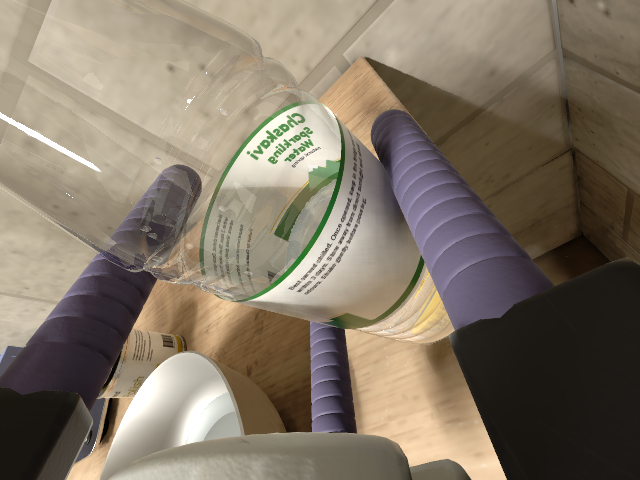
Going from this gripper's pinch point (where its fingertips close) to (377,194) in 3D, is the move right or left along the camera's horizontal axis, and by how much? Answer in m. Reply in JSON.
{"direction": "right", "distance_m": 0.025}

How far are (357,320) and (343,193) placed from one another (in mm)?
48

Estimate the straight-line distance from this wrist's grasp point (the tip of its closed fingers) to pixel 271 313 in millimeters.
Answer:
170

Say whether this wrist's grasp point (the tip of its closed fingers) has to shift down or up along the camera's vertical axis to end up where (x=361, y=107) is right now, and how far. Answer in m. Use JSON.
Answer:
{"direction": "up", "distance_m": 0.120}

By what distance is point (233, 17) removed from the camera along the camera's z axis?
29.3cm

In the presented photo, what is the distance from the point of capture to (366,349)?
0.200 m

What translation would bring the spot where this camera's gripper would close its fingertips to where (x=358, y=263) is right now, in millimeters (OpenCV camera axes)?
(20, 25, -64)

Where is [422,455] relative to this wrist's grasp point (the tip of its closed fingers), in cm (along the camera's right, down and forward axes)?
(6.5, 13.4, 1.7)

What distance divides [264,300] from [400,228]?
0.143 ft

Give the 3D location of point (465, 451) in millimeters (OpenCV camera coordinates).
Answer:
(72, 105, 145)

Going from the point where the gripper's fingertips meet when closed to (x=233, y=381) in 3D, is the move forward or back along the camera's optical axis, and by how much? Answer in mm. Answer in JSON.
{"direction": "forward", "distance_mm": 43}

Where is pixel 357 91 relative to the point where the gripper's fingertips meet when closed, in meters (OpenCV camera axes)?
(0.051, -0.144, 0.180)

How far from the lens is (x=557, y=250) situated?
2.871 ft

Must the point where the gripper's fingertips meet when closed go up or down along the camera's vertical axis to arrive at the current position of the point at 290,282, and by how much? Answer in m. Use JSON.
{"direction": "down", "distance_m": 0.029}

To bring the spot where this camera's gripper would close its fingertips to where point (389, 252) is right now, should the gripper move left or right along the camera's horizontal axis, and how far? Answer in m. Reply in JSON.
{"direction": "right", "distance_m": 0.029}

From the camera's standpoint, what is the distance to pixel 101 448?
0.416 meters

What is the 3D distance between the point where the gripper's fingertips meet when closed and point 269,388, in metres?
0.183

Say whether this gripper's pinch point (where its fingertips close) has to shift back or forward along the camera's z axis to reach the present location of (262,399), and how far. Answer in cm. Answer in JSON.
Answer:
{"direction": "forward", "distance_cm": 5.5}

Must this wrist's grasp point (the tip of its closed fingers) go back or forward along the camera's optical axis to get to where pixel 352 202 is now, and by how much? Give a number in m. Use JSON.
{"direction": "back", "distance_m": 0.070}
